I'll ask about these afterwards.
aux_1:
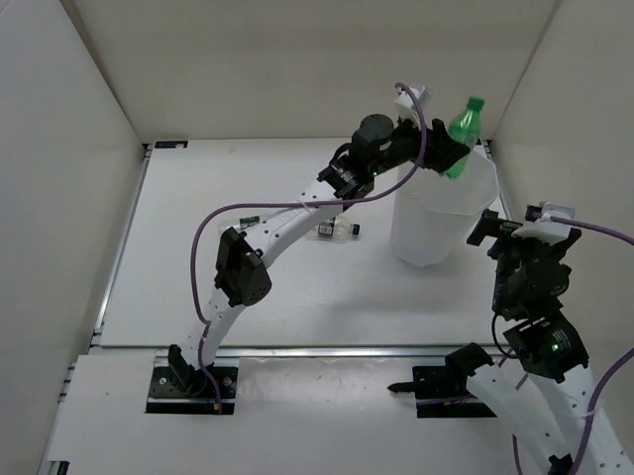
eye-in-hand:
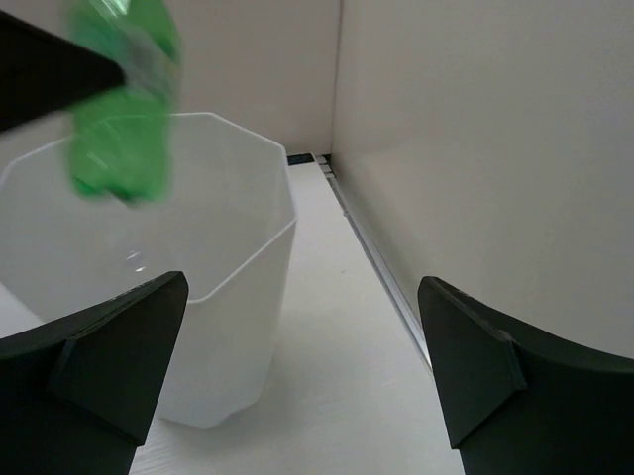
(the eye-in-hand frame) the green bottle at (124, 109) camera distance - 18 centimetres
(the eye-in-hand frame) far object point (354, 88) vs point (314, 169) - point (314, 169)
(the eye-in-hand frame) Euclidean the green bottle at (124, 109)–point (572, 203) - 33 centimetres
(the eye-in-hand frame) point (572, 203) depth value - 32 centimetres
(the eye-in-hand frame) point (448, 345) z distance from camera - 12 centimetres
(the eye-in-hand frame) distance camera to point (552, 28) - 29 centimetres
